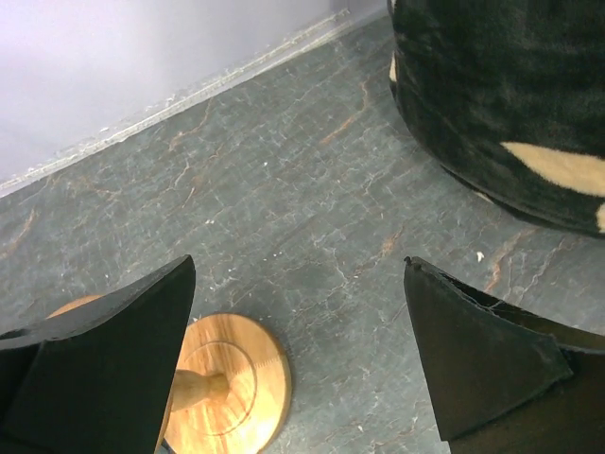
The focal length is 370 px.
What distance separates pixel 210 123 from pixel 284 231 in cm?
22.2

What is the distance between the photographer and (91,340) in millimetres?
76

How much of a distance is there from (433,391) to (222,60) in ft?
1.79

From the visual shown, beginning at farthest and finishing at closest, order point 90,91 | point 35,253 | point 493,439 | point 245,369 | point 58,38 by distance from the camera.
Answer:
point 35,253, point 90,91, point 58,38, point 245,369, point 493,439

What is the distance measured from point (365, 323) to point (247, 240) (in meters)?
0.18

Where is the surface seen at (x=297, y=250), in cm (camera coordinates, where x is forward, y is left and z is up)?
(44.6, 0.6, -2.6)

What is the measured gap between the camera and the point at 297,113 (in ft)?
1.71

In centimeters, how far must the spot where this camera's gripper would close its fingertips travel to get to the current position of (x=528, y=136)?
22.3

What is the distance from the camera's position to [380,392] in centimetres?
36.7

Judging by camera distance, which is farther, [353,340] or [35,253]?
[35,253]

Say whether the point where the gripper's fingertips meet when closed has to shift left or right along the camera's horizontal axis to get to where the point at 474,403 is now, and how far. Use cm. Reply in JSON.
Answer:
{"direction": "right", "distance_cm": 4.4}

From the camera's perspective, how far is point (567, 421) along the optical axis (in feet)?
0.21

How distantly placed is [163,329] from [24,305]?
55.0cm

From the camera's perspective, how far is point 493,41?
0.24 m

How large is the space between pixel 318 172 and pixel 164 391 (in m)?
0.39

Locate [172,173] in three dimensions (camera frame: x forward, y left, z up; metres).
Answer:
(0.542, 0.191, 0.080)

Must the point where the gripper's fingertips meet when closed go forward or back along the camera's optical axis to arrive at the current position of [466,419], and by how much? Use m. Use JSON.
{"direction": "back", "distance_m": 0.055}

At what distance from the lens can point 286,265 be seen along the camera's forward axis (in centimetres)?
44.3

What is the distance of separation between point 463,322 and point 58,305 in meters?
0.57

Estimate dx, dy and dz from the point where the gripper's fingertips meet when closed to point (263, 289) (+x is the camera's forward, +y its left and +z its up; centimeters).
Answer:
(29.0, 4.5, -5.6)

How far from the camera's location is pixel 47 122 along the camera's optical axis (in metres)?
0.54

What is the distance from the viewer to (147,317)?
104 mm

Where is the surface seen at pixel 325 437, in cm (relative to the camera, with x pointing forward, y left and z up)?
(36.5, -2.3, -20.8)

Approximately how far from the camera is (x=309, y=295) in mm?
422

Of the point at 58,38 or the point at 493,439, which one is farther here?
the point at 58,38

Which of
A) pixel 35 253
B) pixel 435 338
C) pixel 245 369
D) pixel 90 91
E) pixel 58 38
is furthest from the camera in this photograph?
pixel 35 253

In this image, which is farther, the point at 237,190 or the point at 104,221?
the point at 104,221
